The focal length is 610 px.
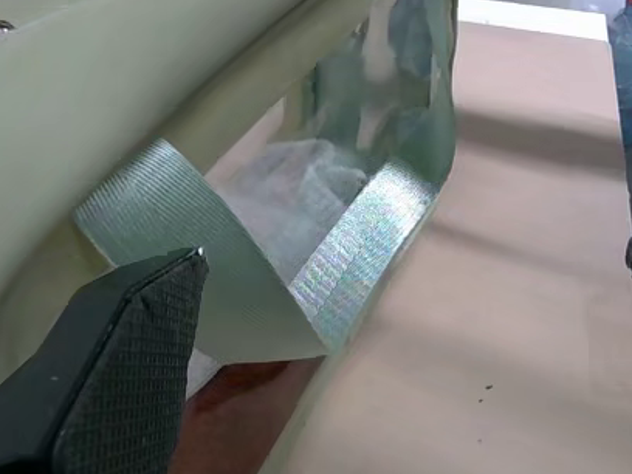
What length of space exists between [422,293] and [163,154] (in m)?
0.20

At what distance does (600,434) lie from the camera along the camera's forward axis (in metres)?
0.23

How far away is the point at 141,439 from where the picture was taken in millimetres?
75

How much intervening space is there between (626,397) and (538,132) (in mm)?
232

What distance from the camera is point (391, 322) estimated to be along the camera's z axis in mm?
276

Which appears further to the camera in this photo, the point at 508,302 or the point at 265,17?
the point at 508,302

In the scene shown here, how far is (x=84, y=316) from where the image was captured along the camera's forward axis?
2.95 inches

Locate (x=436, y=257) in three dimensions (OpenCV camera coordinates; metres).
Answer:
(0.063, 0.011, 0.312)

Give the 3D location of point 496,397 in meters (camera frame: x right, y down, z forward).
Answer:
(0.074, 0.066, 0.243)

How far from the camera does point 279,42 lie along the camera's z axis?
13.5 centimetres

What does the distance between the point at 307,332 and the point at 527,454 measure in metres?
0.13

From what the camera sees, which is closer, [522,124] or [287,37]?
[287,37]

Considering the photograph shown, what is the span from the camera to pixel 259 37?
12.9 centimetres

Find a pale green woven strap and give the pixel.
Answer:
(336,278)

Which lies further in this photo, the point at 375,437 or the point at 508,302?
the point at 508,302

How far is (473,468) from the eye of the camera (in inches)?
8.57

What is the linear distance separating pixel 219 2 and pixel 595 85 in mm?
453

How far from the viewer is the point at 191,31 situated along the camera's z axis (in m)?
0.12
